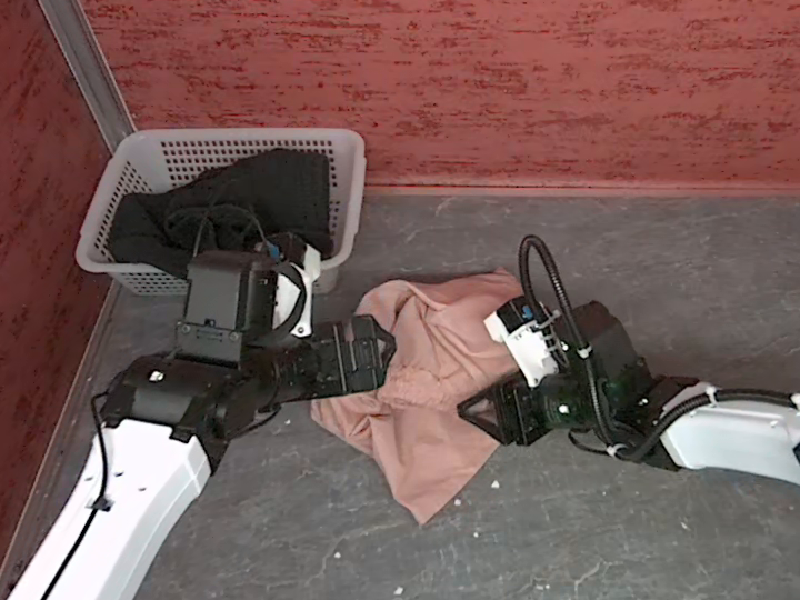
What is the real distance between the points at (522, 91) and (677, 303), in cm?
36.4
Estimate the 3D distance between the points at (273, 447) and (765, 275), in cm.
70.6
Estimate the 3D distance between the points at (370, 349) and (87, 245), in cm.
54.3
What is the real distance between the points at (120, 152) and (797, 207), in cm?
100.2
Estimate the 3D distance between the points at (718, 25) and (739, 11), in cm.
3.0
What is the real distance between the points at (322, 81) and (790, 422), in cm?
79.1
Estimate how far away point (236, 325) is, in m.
0.591
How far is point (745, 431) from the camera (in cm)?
61.1
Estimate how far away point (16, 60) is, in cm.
94.5
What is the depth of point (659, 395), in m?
0.733
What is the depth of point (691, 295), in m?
1.121
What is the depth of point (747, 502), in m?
0.929
